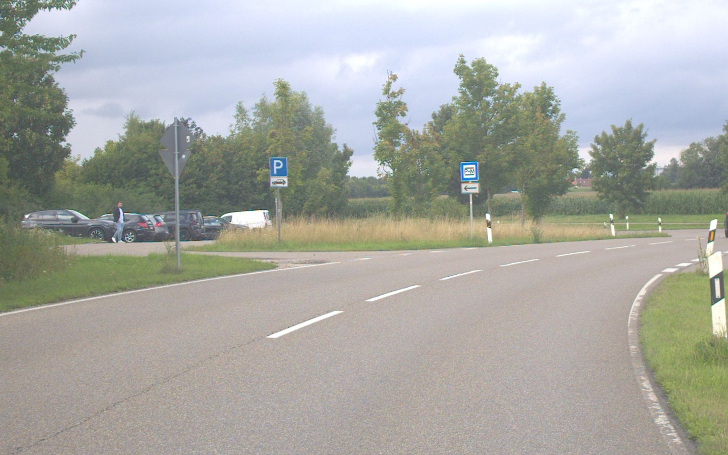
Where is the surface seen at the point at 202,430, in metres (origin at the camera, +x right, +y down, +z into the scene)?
(-1.05, 1.31, 10.06)

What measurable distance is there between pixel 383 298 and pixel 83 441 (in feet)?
43.3

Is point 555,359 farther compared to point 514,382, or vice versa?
point 555,359

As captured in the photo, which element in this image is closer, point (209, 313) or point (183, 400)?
point (183, 400)

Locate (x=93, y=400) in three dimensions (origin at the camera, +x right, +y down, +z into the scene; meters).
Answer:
(-1.98, 1.26, 11.29)

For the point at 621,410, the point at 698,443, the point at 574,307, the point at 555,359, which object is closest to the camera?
the point at 698,443

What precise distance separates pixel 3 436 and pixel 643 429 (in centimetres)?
423

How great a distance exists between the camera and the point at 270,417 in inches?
421

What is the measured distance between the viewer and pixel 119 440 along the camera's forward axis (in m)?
9.63

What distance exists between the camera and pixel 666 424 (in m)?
10.7

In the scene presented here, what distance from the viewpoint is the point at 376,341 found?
53.4ft

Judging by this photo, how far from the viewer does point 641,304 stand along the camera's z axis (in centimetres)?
2240

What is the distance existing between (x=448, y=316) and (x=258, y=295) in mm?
4290

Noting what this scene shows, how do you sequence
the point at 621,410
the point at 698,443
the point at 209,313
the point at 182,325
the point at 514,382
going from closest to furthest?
the point at 698,443
the point at 621,410
the point at 514,382
the point at 182,325
the point at 209,313

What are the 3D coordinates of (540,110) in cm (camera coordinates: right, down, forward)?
(889, -585, 7748)

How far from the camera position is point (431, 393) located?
12053 millimetres

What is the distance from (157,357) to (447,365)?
2.71 m

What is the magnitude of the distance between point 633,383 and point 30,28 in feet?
54.3

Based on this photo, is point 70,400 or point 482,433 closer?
point 482,433

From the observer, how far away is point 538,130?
63537 millimetres

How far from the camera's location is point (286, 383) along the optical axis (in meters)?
12.6

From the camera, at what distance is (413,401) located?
11467 millimetres

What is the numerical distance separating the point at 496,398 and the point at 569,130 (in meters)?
61.5
